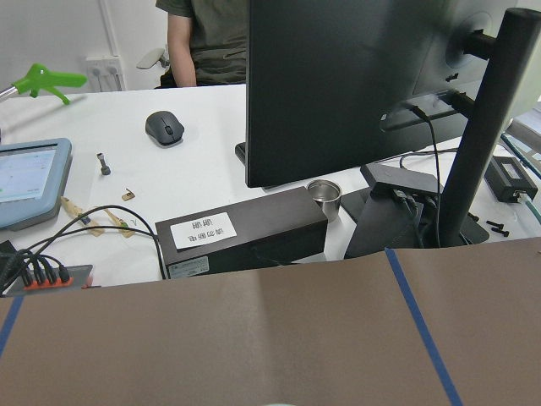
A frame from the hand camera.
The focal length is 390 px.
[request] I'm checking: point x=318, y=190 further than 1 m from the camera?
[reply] no
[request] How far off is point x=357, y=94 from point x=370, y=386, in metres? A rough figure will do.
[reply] 0.30
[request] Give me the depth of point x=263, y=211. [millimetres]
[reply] 557
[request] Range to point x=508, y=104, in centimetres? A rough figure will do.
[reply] 42
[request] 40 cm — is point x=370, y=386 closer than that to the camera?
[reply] yes
